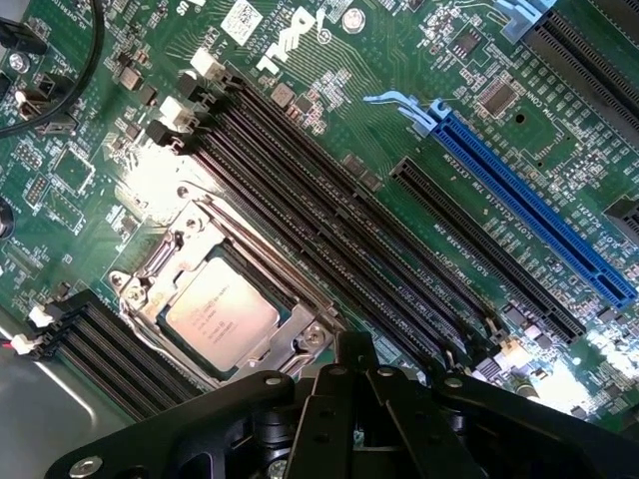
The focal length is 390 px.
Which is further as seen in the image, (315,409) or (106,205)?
(106,205)

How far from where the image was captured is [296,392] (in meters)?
0.108

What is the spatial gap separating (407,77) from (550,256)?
0.275ft

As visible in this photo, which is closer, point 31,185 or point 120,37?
point 120,37

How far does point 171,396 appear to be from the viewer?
0.627 feet

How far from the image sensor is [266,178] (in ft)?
0.502

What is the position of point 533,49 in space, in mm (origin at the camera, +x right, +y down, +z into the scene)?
(71, -64, 128)

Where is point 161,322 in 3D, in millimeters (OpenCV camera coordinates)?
(-72, 36, 178)

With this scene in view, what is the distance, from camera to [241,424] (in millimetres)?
93

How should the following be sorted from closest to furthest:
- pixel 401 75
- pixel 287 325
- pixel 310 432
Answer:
pixel 310 432, pixel 401 75, pixel 287 325

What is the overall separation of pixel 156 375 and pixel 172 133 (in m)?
0.117

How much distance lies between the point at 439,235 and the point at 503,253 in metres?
0.024

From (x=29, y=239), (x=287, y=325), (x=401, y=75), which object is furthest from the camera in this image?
(x=29, y=239)

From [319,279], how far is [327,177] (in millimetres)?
42

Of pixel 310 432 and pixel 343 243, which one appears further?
pixel 343 243

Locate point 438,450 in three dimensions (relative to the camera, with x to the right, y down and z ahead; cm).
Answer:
(2.3, 3.9, 7.3)

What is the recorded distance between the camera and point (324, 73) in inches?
5.64

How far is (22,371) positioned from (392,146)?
8.02 inches

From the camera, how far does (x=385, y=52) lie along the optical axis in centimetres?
13.8

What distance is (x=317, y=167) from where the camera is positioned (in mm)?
148

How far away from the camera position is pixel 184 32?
14.9cm

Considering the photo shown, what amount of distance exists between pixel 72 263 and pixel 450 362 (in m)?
0.176

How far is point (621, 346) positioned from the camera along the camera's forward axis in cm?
14.7
